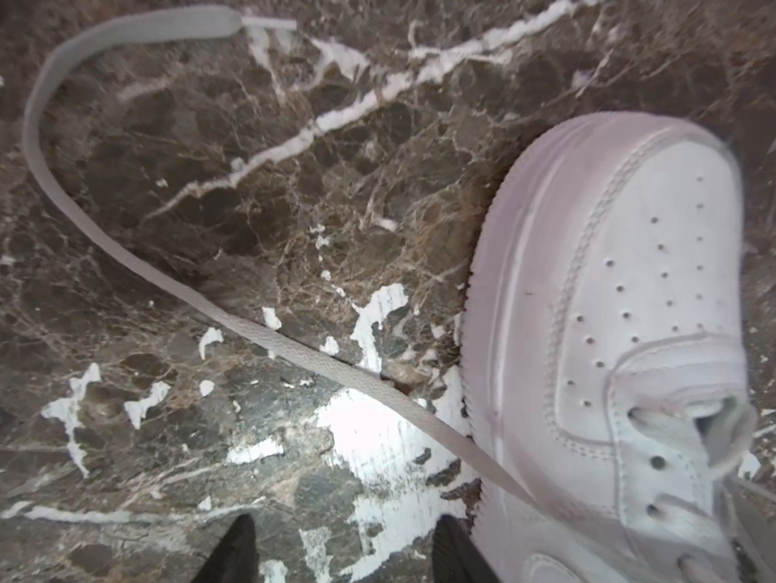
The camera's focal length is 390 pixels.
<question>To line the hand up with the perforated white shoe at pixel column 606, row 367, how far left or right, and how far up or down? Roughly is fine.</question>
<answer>Go 8 centimetres to the right and 2 centimetres up.</answer>
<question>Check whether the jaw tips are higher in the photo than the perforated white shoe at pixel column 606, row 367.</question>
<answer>No.</answer>
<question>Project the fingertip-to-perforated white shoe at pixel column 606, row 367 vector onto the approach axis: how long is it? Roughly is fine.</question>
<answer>3 centimetres in the pointing direction.</answer>
